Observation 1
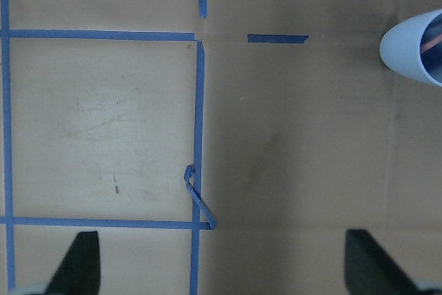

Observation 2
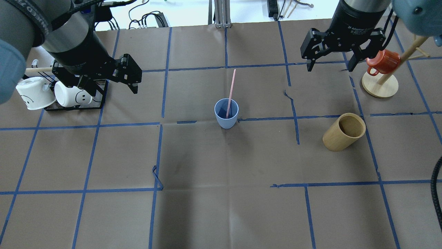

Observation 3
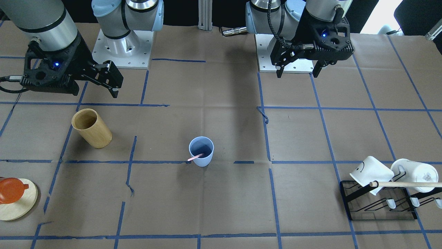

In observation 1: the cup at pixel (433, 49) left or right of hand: Right
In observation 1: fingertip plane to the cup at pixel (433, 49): 12.4 in
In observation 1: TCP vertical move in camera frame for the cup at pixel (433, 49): Up
